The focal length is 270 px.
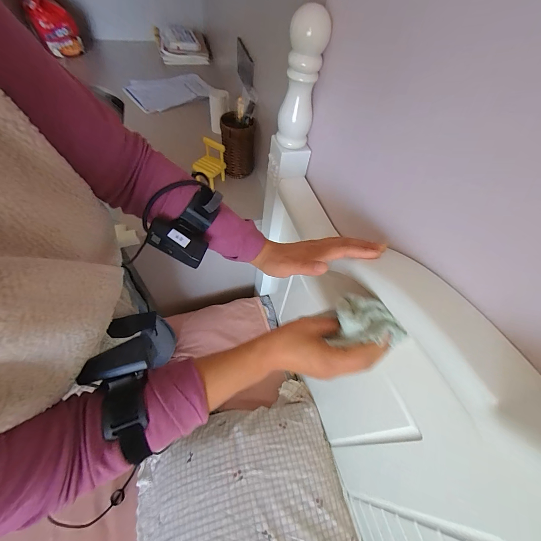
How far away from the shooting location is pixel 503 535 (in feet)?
0.79

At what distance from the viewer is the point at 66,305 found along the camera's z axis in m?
0.20

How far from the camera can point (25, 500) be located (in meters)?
0.19

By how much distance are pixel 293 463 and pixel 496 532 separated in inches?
16.32

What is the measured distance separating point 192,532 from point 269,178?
0.74m

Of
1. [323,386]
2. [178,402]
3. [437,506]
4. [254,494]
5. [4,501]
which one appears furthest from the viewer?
[323,386]

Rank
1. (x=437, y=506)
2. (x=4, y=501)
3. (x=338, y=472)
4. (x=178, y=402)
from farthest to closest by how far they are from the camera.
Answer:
1. (x=338, y=472)
2. (x=437, y=506)
3. (x=178, y=402)
4. (x=4, y=501)

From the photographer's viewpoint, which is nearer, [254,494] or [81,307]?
[81,307]

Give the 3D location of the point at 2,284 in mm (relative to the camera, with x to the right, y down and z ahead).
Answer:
(-157, 8, 157)

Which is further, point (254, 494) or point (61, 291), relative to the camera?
point (254, 494)

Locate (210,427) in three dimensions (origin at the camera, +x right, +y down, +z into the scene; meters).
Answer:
(-0.145, 0.381, 0.651)

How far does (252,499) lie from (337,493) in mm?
190

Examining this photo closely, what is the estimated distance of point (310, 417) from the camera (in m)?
0.65

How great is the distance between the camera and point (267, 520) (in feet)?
1.75

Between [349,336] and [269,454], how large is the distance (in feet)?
1.51

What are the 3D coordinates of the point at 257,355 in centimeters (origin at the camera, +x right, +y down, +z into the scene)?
(-1.4, 9.3, 29.3)

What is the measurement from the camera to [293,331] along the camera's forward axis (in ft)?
0.99

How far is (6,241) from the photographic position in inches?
7.38

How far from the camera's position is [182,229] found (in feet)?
1.06

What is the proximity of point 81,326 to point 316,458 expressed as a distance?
23.53 inches

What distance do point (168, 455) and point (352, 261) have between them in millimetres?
632

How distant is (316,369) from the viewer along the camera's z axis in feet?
0.94

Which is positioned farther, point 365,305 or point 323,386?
point 323,386
